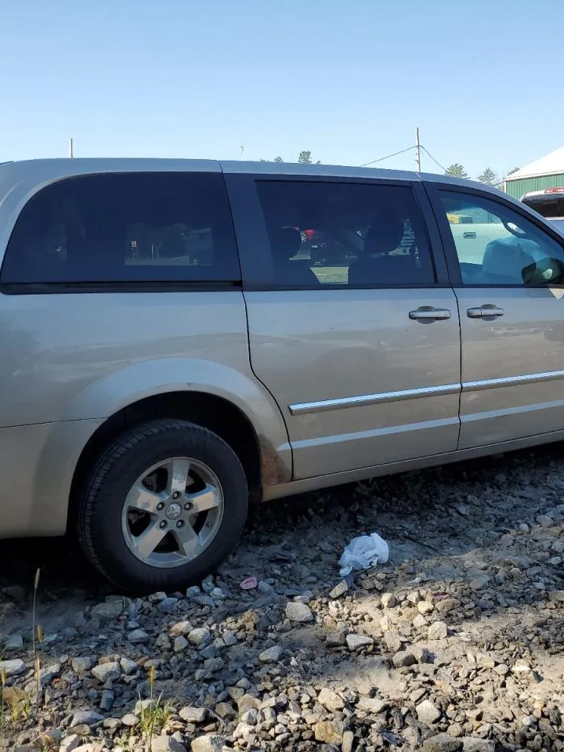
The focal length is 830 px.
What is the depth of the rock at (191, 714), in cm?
265.0
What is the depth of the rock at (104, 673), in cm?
291.4
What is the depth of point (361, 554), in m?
3.895
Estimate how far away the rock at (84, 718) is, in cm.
263.9
